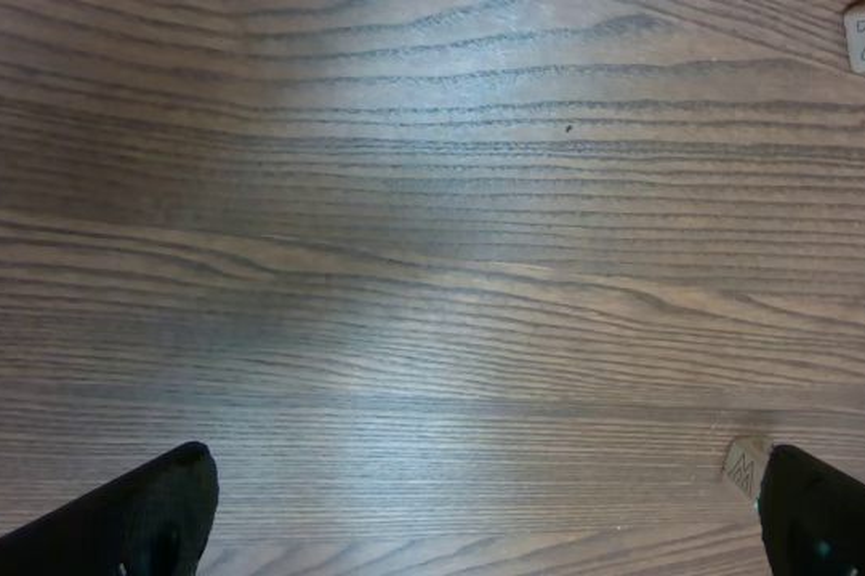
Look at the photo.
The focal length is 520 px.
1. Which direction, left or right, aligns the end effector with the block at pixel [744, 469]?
Right.
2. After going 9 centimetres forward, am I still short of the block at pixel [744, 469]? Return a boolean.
True
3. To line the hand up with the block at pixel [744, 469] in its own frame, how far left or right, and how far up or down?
Right 16.6 centimetres, down 17.3 centimetres.
